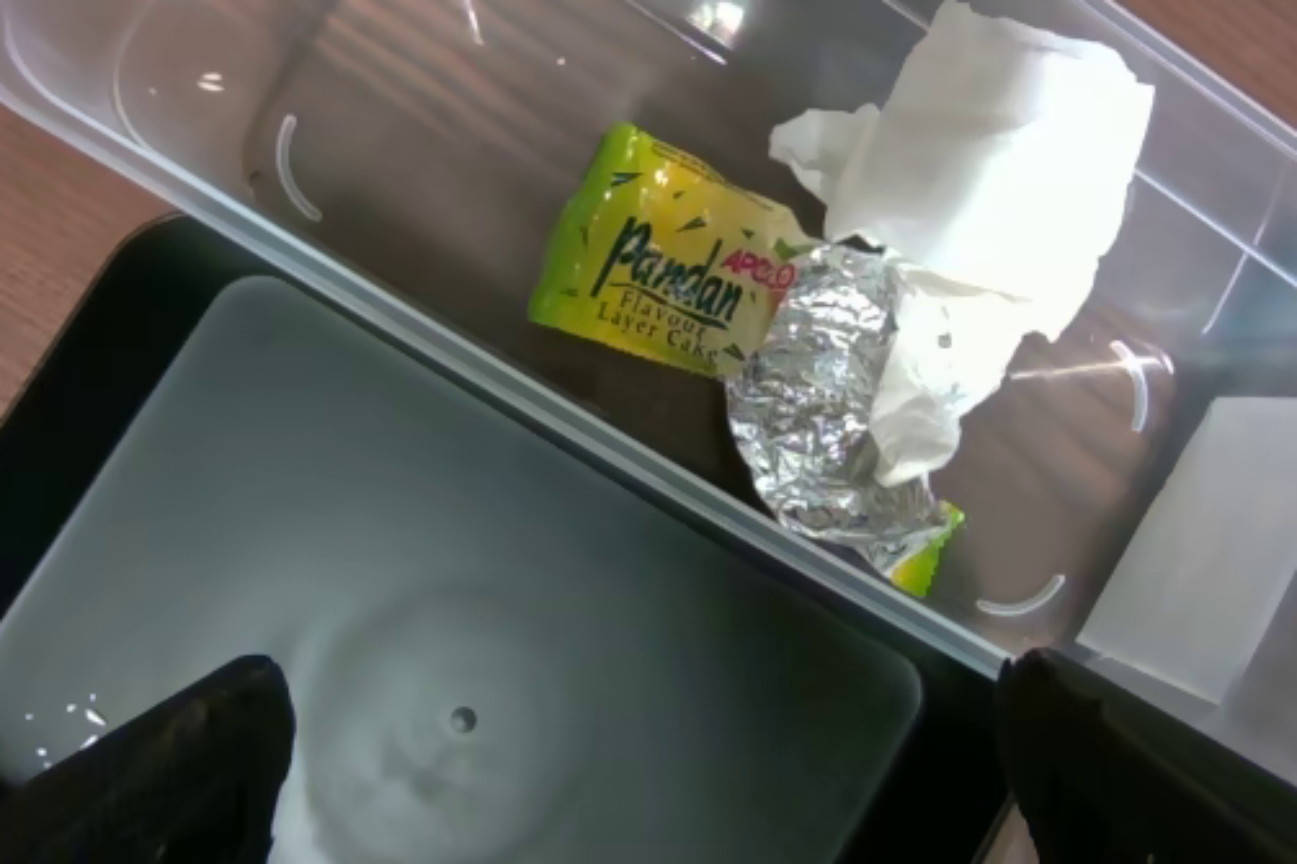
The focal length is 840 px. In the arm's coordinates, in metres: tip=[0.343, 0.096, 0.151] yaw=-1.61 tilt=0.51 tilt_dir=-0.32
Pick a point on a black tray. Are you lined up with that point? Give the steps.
Black tray: at (462, 609)
Spot straight below the gripper: (562, 532)
Error right in the picture ≈ -0.029 m
Error up in the picture ≈ -0.023 m
Picture right, in the arm's axes = (cos(yaw), sin(yaw)) = (cos(-1.61), sin(-1.61)) = (-0.039, -0.999)
Picture up, in the arm's axes = (-sin(yaw), cos(yaw)) = (0.999, -0.039)
Move = error right × picture right + error up × picture up = -0.029 × (-0.039, -0.999) + (-0.023) × (0.999, -0.039) = (-0.022, 0.030) m
Goal = tip + move = (0.343, 0.096) + (-0.022, 0.030) = (0.321, 0.126) m
Distance to move = √((-0.022)² + 0.030²) = 0.037 m
Lined up (within 0.02 m)? 0.037 ≥ 0.02, so no
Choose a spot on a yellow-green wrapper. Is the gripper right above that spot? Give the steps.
Yellow-green wrapper: at (656, 272)
Spot straight below the gripper: (562, 532)
Error right in the picture ≈ 0.022 m
Error up in the picture ≈ 0.072 m
Picture right, in the arm's axes = (cos(yaw), sin(yaw)) = (cos(-1.61), sin(-1.61)) = (-0.039, -0.999)
Picture up, in the arm's axes = (-sin(yaw), cos(yaw)) = (0.999, -0.039)
Move = error right × picture right + error up × picture up = 0.022 × (-0.039, -0.999) + 0.072 × (0.999, -0.039) = (0.071, -0.025) m
Goal = tip + move = (0.343, 0.096) + (0.071, -0.025) = (0.414, 0.071) m
Distance to move = √(0.071² + (-0.025)²) = 0.075 m
Lined up (within 0.02 m)? 0.075 ≥ 0.02, so no
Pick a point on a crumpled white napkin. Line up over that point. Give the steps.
Crumpled white napkin: at (991, 114)
Spot straight below the gripper: (562, 532)
Error right in the picture ≈ 0.087 m
Error up in the picture ≈ 0.100 m
Picture right, in the arm's axes = (cos(yaw), sin(yaw)) = (cos(-1.61), sin(-1.61)) = (-0.039, -0.999)
Picture up, in the arm's axes = (-sin(yaw), cos(yaw)) = (0.999, -0.039)
Move = error right × picture right + error up × picture up = 0.087 × (-0.039, -0.999) + 0.100 × (0.999, -0.039) = (0.097, -0.091) m
Goal = tip + move = (0.343, 0.096) + (0.097, -0.091) = (0.440, 0.005) m
Distance to move = √(0.097² + (-0.091)²) = 0.133 m
Already lined up (within 0.02 m)? 0.133 ≥ 0.02, so no
